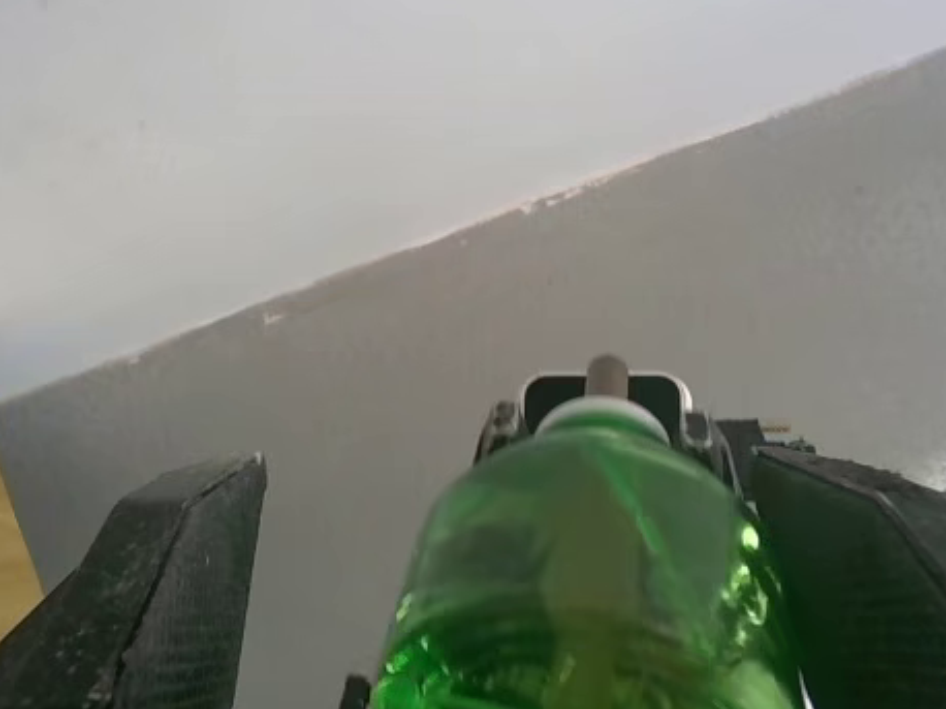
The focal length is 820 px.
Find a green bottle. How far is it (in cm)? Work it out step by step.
Position in the image: (589, 697)
Opposite edges: (376, 686), (779, 598)
Span in the image = sqrt((779 - 376)^2 + (686 - 598)^2) = 412 px
Actual span: about 4.3 cm
Depth = focal length * actual span / span in the image = 820 * 4.3 / 412 = 8.6 cm
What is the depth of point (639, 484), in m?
0.096
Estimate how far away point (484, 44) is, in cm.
43.4
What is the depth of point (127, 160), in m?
0.425
